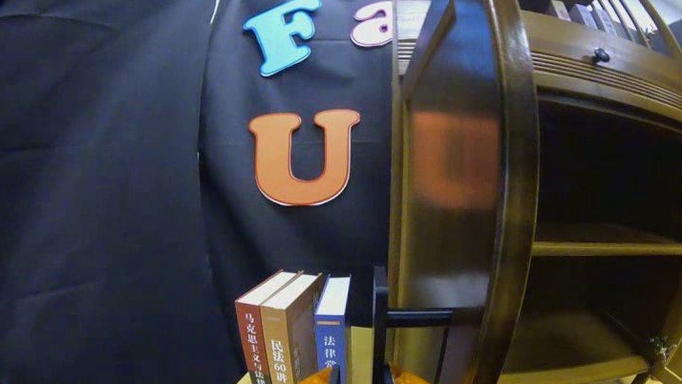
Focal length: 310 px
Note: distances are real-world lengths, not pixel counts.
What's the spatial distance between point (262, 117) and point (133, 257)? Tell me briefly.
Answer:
That's roughly 51.7 cm.
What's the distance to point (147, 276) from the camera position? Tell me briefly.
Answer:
Maybe 60.3 cm.
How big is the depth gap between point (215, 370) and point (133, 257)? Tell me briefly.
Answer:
About 14.4 cm.
